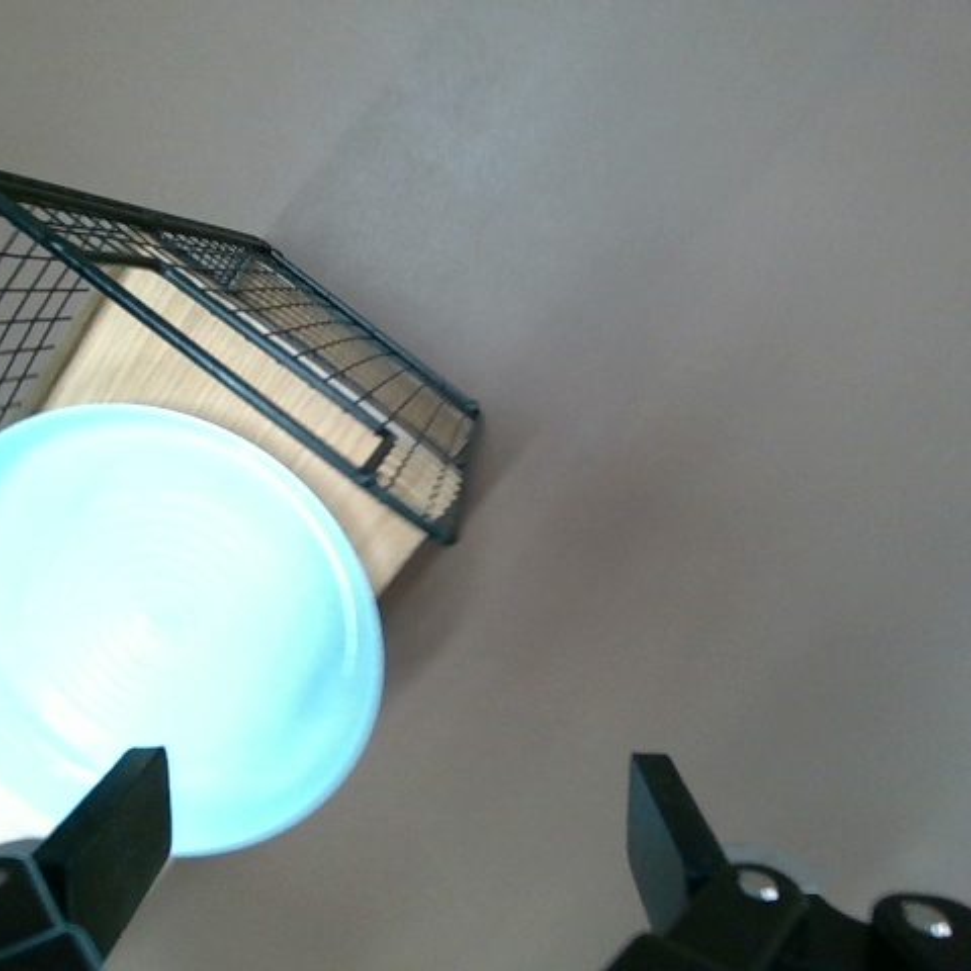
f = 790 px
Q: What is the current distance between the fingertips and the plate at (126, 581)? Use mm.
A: Around 181 mm
